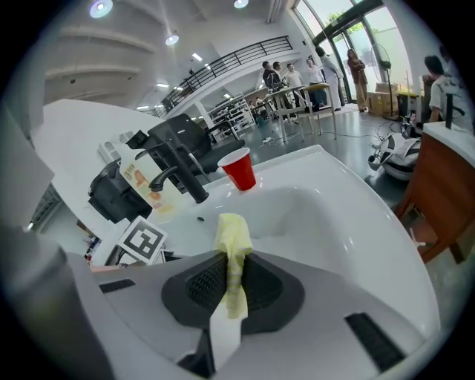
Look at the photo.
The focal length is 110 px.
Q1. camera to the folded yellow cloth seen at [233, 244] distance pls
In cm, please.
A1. 9.5 cm.

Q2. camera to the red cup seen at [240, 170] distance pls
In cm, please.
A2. 21.7 cm.

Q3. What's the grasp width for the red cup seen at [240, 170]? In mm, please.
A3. 56 mm.

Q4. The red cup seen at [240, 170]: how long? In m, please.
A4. 0.093 m.

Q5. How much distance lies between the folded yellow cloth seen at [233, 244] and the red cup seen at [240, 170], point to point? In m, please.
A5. 0.153 m.

